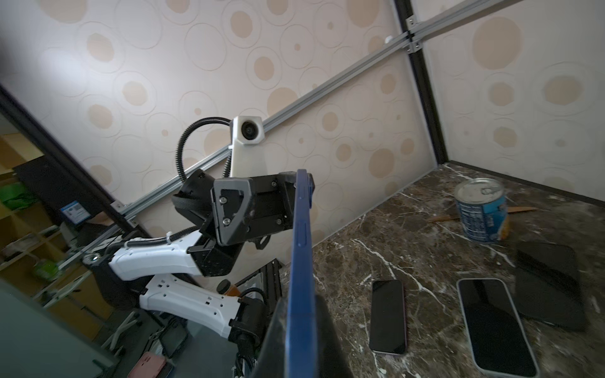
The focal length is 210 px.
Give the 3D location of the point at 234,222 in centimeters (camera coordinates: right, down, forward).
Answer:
(-6.6, 3.2, 20.5)

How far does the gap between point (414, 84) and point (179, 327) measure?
1133 millimetres

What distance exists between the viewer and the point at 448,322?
1.292 ft

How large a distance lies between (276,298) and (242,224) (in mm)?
524

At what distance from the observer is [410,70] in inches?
27.52

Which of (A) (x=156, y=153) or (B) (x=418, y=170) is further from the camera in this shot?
(B) (x=418, y=170)

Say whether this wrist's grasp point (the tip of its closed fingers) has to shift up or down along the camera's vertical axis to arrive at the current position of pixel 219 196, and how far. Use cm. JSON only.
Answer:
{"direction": "up", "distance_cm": 4.1}

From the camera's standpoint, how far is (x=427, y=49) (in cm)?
64.0

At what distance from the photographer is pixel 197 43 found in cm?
56.2

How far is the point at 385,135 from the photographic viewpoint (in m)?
0.752

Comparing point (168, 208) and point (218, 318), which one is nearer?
point (218, 318)

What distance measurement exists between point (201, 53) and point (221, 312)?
0.607m

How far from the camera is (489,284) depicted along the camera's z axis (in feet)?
1.308

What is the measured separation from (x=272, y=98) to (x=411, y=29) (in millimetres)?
451

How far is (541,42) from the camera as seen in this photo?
408mm

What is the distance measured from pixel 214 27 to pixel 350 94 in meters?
0.425

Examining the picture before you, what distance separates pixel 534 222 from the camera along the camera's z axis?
45.4 cm

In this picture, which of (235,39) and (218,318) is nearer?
(218,318)

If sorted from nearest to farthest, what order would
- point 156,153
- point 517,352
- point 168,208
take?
1. point 517,352
2. point 156,153
3. point 168,208

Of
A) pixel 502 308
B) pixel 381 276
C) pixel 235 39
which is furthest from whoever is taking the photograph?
pixel 235 39

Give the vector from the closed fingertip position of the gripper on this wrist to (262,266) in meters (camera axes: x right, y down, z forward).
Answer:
(-0.154, 0.233, 0.719)

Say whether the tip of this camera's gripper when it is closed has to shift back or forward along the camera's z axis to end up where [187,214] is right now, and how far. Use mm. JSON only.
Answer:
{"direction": "forward", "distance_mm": 206}

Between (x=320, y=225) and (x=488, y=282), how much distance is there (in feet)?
1.635

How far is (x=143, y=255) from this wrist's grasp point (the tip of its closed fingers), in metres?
0.385

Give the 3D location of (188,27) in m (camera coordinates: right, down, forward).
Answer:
(-0.297, -0.388, 0.548)

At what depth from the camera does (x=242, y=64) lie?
598mm

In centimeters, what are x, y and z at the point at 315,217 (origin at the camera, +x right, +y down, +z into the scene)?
(4.8, 10.7, 79.5)
